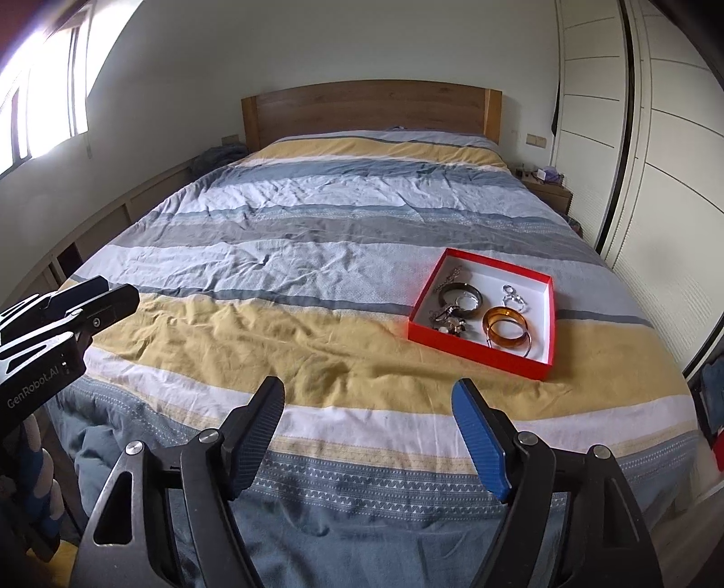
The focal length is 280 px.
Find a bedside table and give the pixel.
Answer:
[548,190]

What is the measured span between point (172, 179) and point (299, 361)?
6.835 feet

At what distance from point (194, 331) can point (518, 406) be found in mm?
485

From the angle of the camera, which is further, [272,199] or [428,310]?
[272,199]

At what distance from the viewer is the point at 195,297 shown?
46.3 centimetres

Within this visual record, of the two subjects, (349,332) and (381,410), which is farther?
(349,332)

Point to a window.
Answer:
[45,104]

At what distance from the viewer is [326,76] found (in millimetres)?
1440

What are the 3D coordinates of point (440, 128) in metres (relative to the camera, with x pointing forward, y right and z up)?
(1.579, 0.496, 1.233)

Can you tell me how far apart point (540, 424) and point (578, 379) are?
0.344 feet

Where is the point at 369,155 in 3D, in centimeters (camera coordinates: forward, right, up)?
(134.3, 0.5, 81.8)

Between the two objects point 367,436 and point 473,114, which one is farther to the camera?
point 473,114

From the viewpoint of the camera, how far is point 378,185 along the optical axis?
0.940 meters

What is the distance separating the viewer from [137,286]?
0.497 m

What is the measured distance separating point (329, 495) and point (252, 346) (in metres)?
0.231

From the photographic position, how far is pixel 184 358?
1.149 feet

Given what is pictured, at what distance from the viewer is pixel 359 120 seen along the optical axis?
1.611 meters

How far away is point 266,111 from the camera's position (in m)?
1.601

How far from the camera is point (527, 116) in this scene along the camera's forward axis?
1.431 meters
